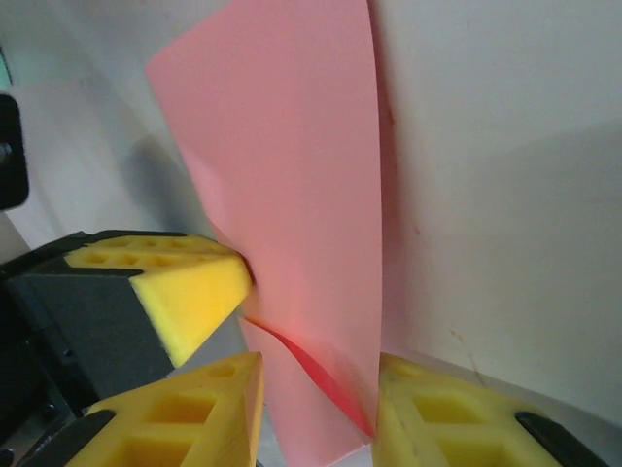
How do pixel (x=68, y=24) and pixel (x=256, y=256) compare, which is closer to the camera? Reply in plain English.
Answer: Of pixel (x=68, y=24) and pixel (x=256, y=256), the camera is closer to pixel (x=256, y=256).
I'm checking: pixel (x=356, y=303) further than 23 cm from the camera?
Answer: no
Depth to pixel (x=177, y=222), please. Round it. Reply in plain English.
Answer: The depth of pixel (x=177, y=222) is 19 cm.
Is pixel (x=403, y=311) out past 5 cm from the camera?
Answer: yes
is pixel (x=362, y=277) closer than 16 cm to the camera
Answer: yes
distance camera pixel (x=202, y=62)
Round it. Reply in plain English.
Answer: From the viewpoint of this photo, pixel (x=202, y=62) is 11 cm away.
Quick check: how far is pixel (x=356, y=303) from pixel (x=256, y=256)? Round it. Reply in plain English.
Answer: The real-world distance between pixel (x=356, y=303) and pixel (x=256, y=256) is approximately 5 cm.
